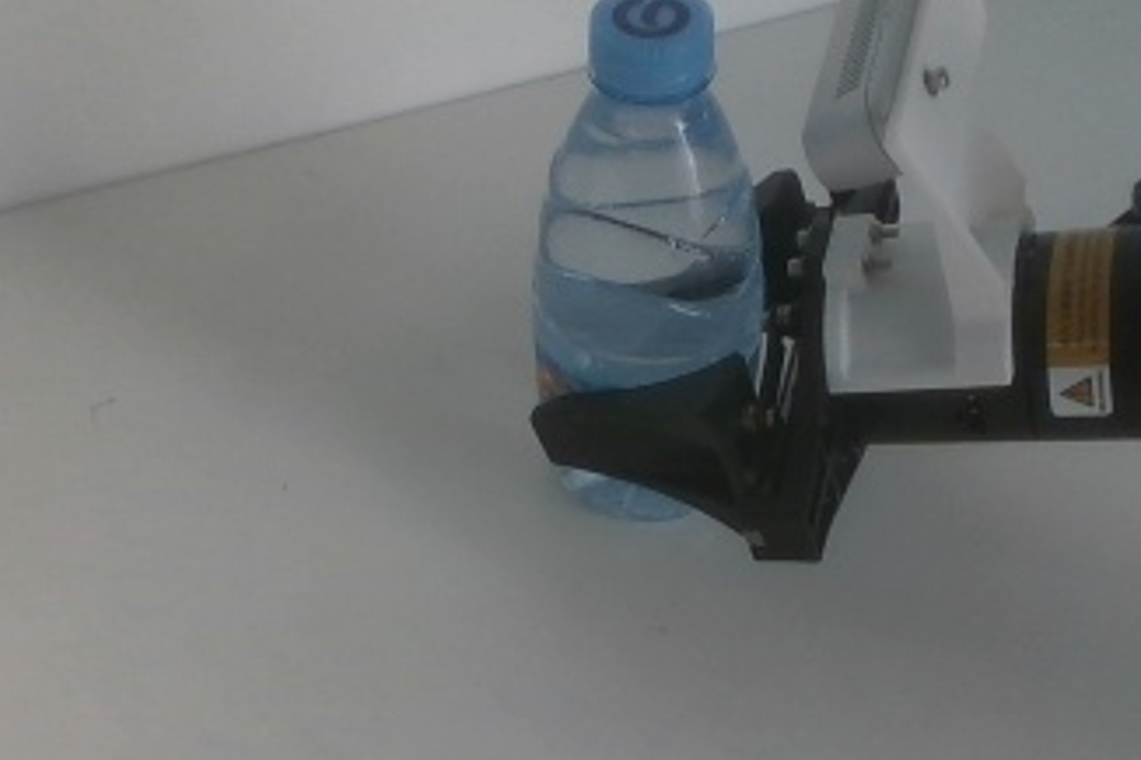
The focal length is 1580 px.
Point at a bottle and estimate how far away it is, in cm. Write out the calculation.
Location: (645, 271)
Edge pixels: (547, 192), (750, 192)
Apparent size = 750 − 547 = 203 px
Physical size ≈ 5.3 cm
Depth = focal length × physical size ÷ apparent size = 1580 × 5.3 ÷ 203 = 41.3 cm
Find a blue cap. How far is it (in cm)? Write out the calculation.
Location: (652, 19)
Edge pixels: (589, 45), (712, 45)
Apparent size = 712 − 589 = 123 px
Physical size ≈ 2.9 cm
Depth = focal length × physical size ÷ apparent size = 1580 × 2.9 ÷ 123 = 37.3 cm
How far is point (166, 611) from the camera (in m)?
0.471
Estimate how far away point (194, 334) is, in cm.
55.5
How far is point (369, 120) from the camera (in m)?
0.644
